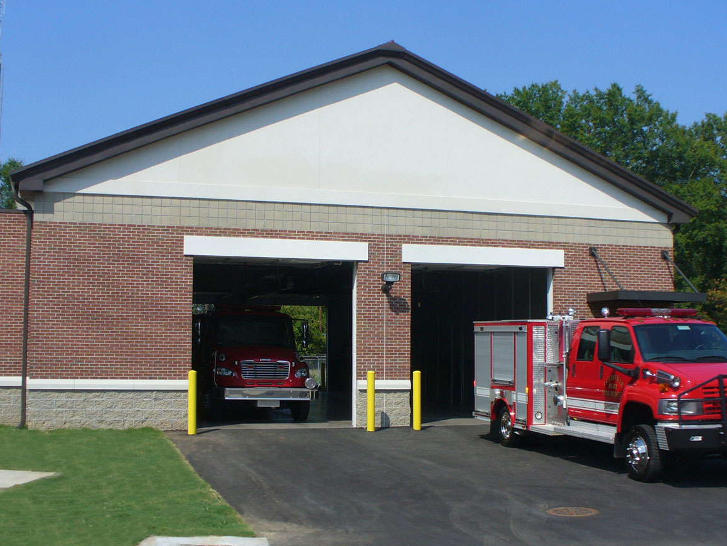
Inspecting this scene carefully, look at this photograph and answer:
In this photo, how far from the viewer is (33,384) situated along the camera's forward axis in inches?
689

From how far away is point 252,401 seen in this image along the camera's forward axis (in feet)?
63.8

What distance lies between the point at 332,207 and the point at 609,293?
645cm

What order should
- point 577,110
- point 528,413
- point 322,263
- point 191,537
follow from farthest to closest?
point 577,110 → point 322,263 → point 528,413 → point 191,537

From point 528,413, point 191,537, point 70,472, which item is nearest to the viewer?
point 191,537

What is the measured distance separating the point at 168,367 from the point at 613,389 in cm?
935

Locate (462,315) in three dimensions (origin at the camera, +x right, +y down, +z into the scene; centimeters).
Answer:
(317, 137, 2745)

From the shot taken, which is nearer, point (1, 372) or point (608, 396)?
point (608, 396)

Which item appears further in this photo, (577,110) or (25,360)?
(577,110)

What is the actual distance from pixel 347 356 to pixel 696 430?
2018 cm

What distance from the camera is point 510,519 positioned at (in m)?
9.90

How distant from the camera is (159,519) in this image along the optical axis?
9.67m

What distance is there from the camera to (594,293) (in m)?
20.4

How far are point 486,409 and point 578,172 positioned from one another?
22.7 feet

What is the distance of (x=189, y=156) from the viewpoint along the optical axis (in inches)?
730

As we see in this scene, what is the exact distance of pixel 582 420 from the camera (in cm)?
1406

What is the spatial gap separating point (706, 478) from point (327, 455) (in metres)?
6.22

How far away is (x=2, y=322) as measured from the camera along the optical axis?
58.1ft

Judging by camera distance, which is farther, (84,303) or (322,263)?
(322,263)

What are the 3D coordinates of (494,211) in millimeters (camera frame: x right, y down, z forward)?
(3077, -1446, 20126)

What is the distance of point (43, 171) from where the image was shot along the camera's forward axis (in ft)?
57.8

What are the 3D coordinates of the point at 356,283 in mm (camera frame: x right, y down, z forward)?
(-144, 239, 19254)

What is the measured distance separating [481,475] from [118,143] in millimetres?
10171
